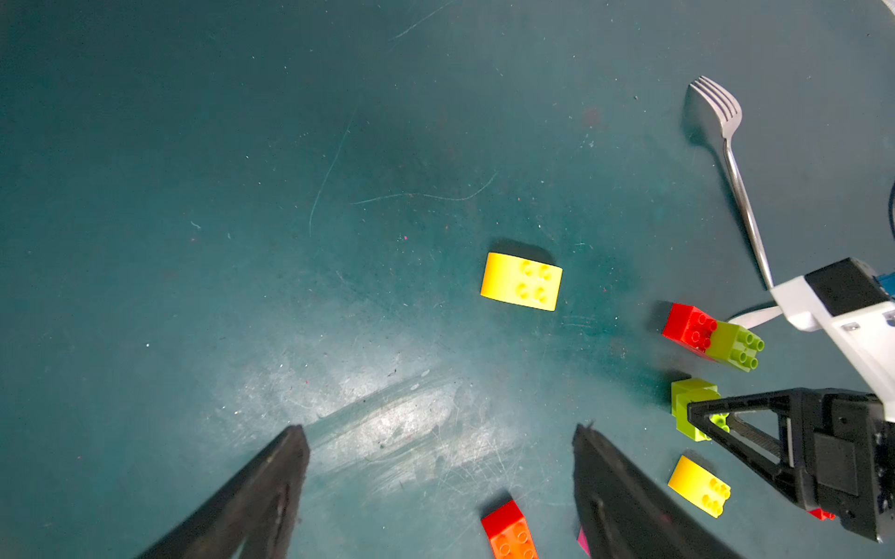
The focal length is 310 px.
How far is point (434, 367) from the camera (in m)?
0.235
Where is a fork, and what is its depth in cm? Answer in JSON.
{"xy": [722, 101], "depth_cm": 28.2}
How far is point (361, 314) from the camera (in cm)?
21.8
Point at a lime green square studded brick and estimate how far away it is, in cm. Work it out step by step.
Position in the image: (734, 348)
Opposite edges: (729, 364), (742, 328)
Size in pixels = sqrt((742 - 729)**2 + (364 - 328)**2) = 38 px
Real size ~ 3.1 cm
Distance = focal length * real size / size in pixels = 310 * 3.1 / 38 = 25.3 cm
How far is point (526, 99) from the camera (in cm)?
24.3
